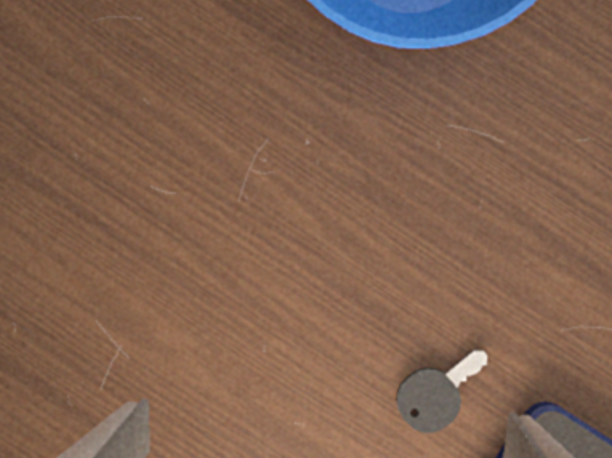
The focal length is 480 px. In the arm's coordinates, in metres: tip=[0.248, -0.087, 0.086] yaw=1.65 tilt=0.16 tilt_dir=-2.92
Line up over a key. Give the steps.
Key: pixel (436, 393)
Where the gripper would land: (336, 338)
Error right in the picture: about 0.045 m
Error up in the picture: about -0.021 m
Picture right, in the arm's axes = (cos(yaw), sin(yaw)) = (cos(1.65), sin(1.65)) = (-0.079, 0.997)
Picture up, in the arm's axes = (-sin(yaw), cos(yaw)) = (-0.997, -0.079)
Move = error right * picture right + error up * picture up = 0.045 * (-0.079, 0.997) + (-0.021) * (-0.997, -0.079) = (0.017, 0.047) m
Goal = tip + move = (0.248, -0.087) + (0.017, 0.047) = (0.265, -0.040) m
Length of the move = sqrt(0.017^2 + 0.047^2) = 0.050 m
Lined up to begin with (within 0.02 m)? 0.050 >= 0.02, so no
